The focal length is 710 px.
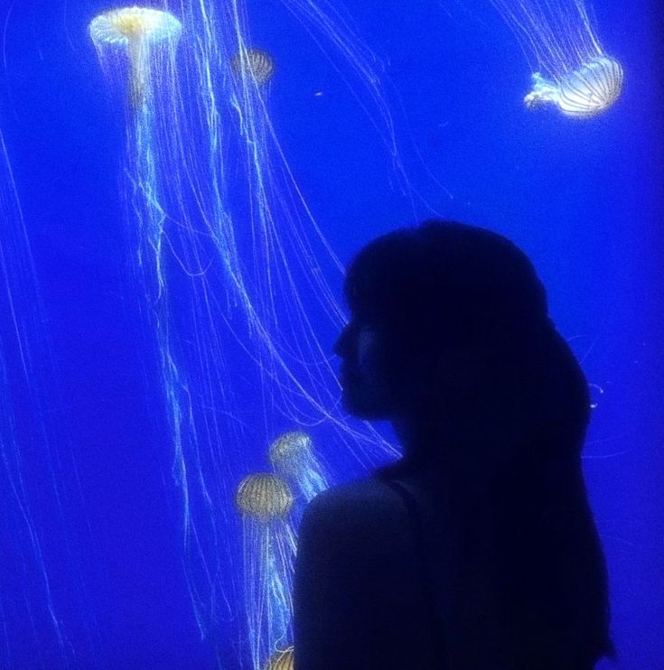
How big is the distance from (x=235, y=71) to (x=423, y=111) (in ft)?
1.64

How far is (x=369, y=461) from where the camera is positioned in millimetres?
1802

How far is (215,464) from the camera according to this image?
1.83 m

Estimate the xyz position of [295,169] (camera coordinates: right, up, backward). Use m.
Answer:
(-0.09, 0.43, -1.84)

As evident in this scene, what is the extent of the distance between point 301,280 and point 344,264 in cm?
12

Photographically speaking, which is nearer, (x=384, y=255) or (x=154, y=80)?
(x=384, y=255)

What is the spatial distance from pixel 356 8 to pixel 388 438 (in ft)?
3.66

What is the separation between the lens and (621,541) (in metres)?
1.80

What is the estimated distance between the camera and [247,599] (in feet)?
5.92

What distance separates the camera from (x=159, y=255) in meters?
1.81

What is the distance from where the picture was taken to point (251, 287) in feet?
6.01

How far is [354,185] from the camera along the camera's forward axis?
6.01 feet

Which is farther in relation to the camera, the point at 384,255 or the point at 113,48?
the point at 113,48

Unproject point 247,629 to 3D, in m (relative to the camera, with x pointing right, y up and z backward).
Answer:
(-0.21, -0.74, -1.79)

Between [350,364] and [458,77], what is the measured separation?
3.46ft

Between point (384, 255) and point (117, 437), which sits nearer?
point (384, 255)

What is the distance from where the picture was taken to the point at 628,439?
5.94ft

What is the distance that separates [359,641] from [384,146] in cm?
130

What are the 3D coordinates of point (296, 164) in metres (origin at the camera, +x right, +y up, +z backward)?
(-0.09, 0.44, -1.84)

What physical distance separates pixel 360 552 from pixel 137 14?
59.9 inches

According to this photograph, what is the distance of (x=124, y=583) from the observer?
70.7 inches
